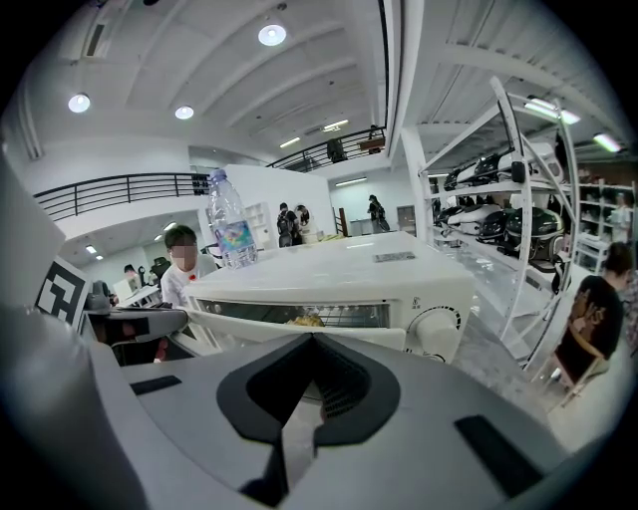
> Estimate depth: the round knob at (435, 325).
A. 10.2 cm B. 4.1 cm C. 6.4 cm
A
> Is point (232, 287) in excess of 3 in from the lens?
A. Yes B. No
A
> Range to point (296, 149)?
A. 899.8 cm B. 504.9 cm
B
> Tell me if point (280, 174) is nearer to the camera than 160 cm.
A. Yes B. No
B
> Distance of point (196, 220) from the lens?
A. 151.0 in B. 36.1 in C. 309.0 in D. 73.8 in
A
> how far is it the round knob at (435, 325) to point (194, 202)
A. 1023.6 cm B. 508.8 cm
B
